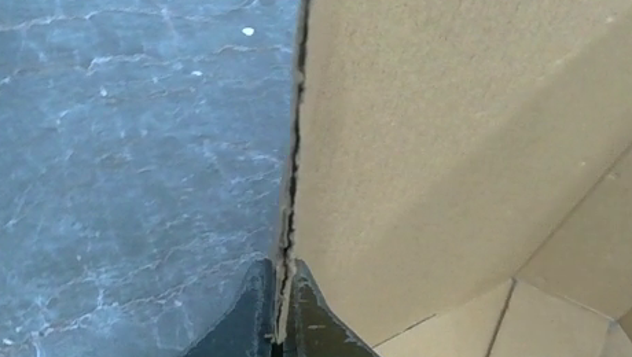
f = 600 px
<question>Please determine how far apart the spot at pixel column 129, row 195 and the spot at pixel column 294, row 19 are.
A. 18.4 cm
B. 77.7 cm
C. 37.8 cm
D. 9.0 cm</question>
<answer>A. 18.4 cm</answer>
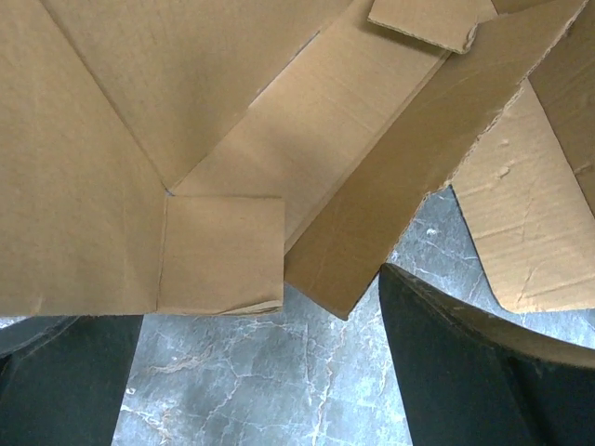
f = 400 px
<question>Please determine how far apart the spot at pixel column 221, row 306 and the spot at pixel column 70, row 347 are.
A. 19.6 cm
B. 9.8 cm
C. 6.9 cm
D. 13.9 cm</question>
<answer>C. 6.9 cm</answer>
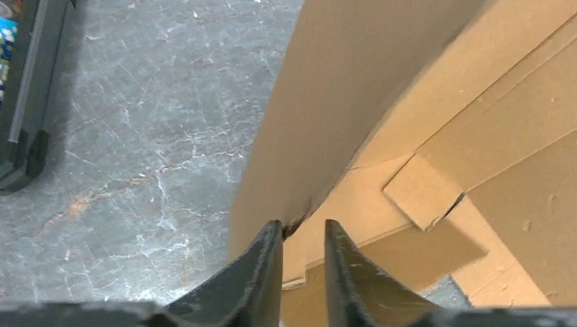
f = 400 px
<question>Please determine how far apart the spot at pixel column 163, row 5 and the spot at pixel column 240, row 53 are.
A. 7.9 cm
B. 15.9 cm
C. 31.8 cm</question>
<answer>A. 7.9 cm</answer>
